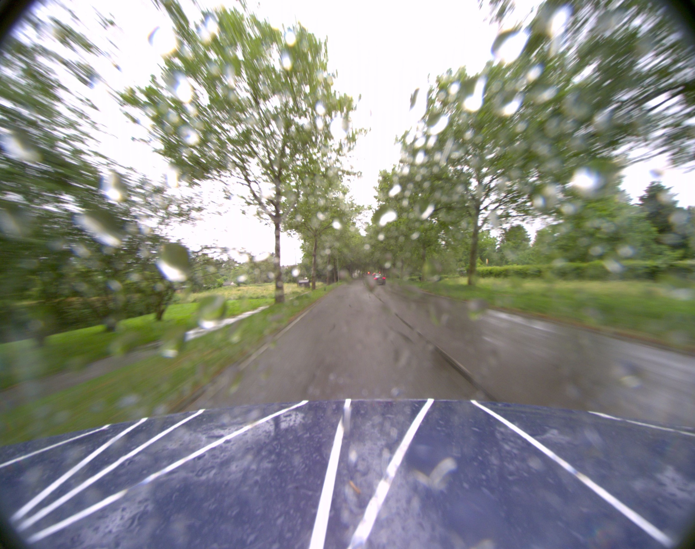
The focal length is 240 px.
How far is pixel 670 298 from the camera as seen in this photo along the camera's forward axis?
48.0 feet

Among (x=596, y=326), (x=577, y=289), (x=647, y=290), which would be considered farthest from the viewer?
(x=577, y=289)

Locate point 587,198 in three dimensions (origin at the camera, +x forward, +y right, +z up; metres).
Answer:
(16.35, 16.01, 5.24)

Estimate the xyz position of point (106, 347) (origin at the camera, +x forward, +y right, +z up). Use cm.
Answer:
(1143, -1136, -331)

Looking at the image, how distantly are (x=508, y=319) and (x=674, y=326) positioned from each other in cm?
338

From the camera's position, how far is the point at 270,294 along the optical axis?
3676 centimetres

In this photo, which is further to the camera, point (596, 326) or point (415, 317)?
point (415, 317)

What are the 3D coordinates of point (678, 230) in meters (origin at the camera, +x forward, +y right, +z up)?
(36.14, 48.80, 6.85)

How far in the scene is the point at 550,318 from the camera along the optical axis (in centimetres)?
744

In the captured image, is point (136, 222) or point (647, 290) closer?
point (136, 222)

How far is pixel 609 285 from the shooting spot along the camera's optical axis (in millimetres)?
19269

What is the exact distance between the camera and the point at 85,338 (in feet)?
44.1

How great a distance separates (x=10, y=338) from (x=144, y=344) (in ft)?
32.5

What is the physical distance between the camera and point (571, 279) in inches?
1003

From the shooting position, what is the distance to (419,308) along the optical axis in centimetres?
1140

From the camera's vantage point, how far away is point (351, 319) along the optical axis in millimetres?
9305

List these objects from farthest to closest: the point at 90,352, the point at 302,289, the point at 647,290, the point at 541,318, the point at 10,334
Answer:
1. the point at 302,289
2. the point at 647,290
3. the point at 10,334
4. the point at 90,352
5. the point at 541,318

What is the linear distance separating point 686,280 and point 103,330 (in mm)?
40456

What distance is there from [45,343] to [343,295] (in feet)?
52.2

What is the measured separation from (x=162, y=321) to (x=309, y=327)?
51.8 ft

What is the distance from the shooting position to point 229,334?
693 centimetres

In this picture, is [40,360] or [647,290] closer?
[40,360]

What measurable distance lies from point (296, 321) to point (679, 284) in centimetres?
2845
